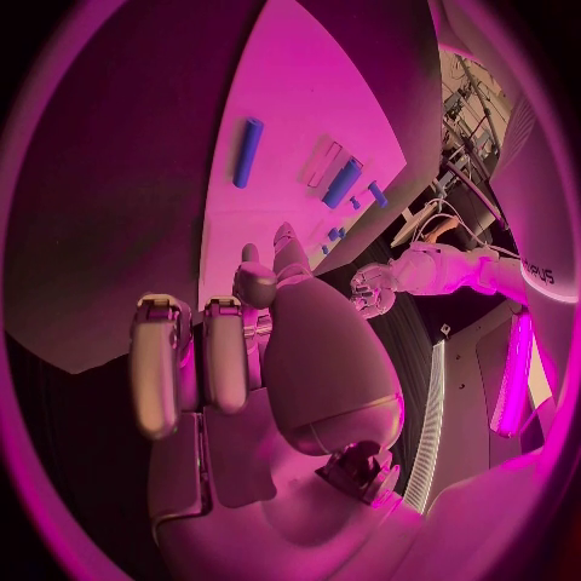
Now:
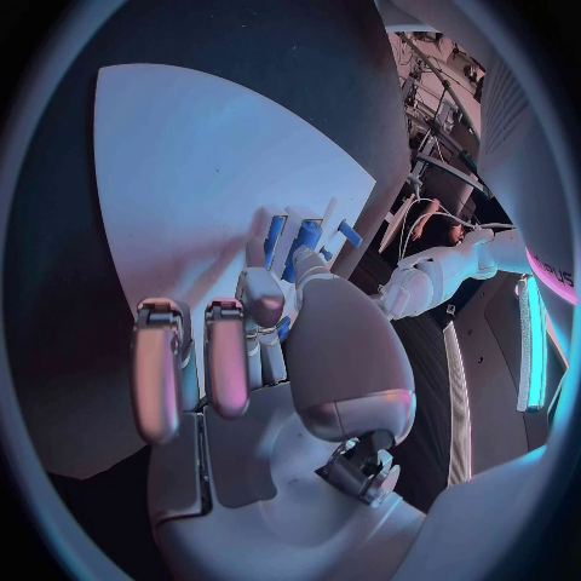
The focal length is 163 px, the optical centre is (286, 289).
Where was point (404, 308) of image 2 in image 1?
[409, 279]
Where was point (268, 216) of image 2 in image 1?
[330, 139]
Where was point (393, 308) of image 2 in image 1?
[399, 275]
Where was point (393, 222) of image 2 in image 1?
[411, 221]
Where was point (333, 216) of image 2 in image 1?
[368, 171]
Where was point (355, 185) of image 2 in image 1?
[389, 158]
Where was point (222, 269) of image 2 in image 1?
[287, 165]
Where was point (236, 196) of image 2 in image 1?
[317, 114]
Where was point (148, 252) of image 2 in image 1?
[252, 116]
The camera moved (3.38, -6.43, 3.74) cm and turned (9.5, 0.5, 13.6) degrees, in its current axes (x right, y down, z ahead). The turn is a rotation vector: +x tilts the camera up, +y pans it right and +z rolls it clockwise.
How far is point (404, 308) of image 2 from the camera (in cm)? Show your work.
In image 1: (409, 279)
Lens distortion: too large to triangulate
Estimated depth ≈ 29.1 cm
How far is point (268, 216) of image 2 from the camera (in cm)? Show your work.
In image 1: (330, 139)
Lens distortion: too large to triangulate
Estimated depth ≈ 13.0 cm
